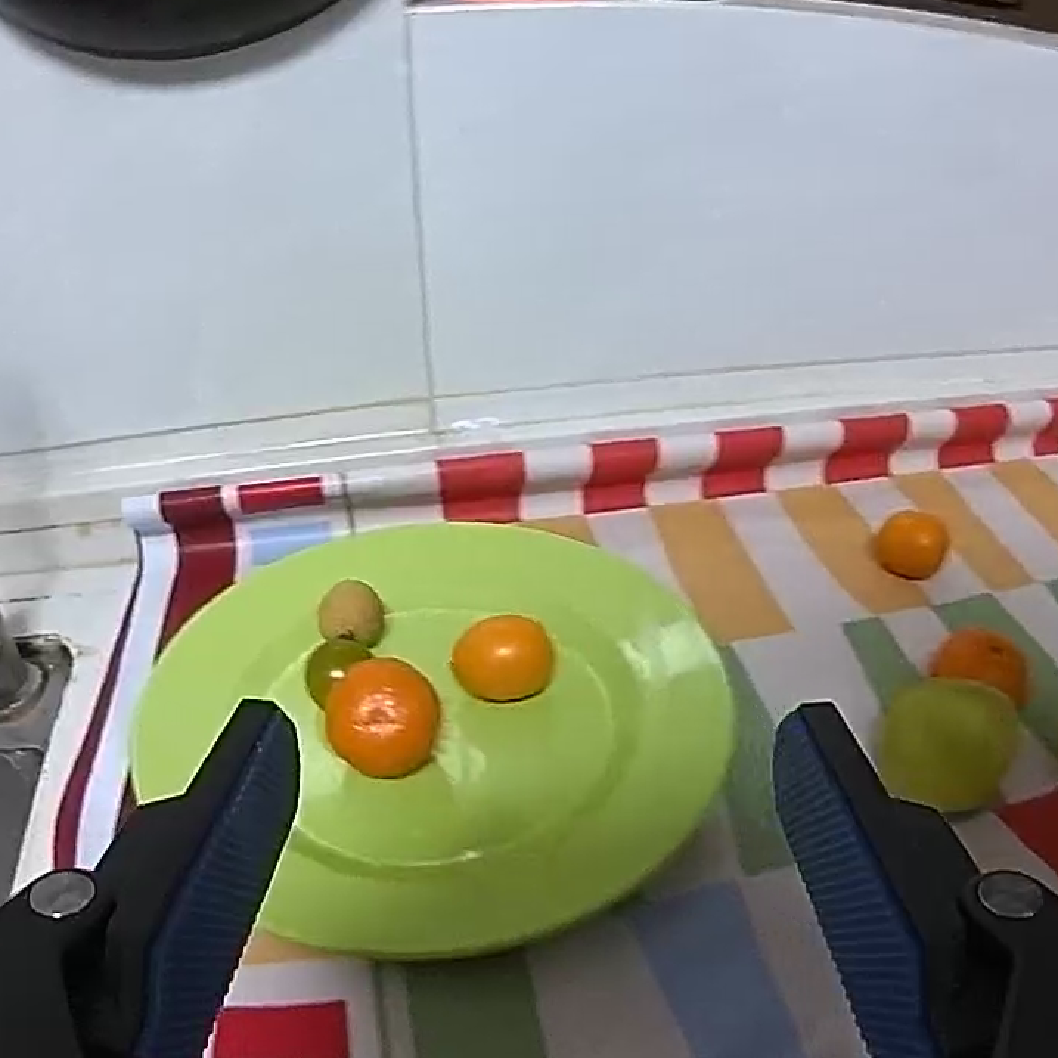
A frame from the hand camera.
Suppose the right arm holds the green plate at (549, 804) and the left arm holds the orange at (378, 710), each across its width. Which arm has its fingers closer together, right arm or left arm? left arm
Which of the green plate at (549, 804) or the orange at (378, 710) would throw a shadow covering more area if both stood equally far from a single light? the green plate
